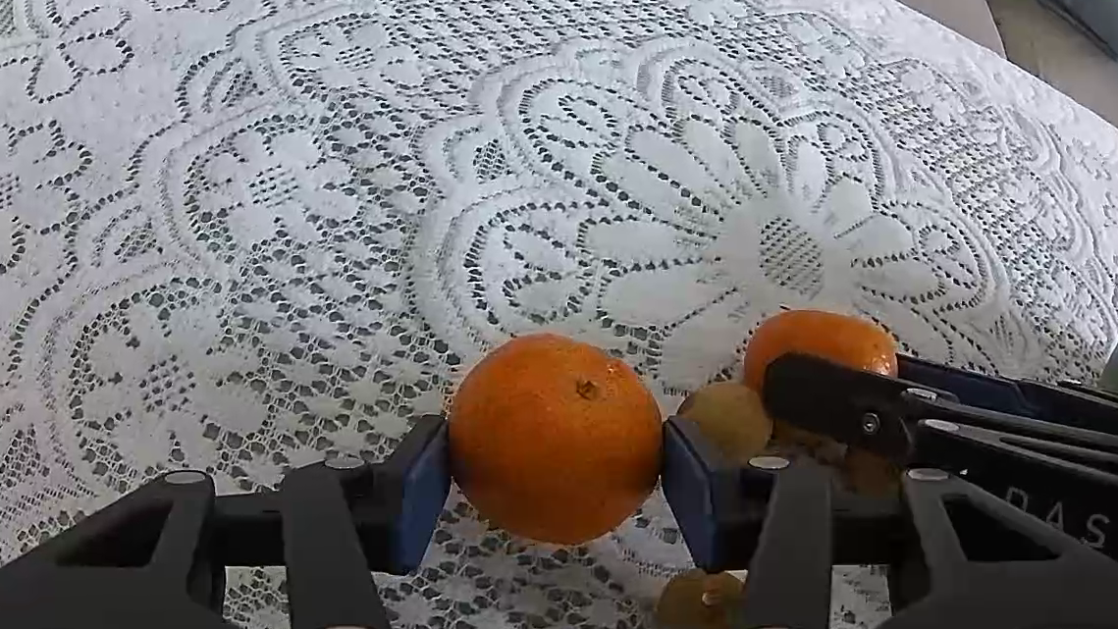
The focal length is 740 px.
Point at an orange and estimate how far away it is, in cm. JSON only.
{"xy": [557, 434], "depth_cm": 13.3}
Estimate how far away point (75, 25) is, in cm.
23.4
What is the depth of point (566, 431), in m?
0.13
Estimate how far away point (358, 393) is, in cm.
18.4
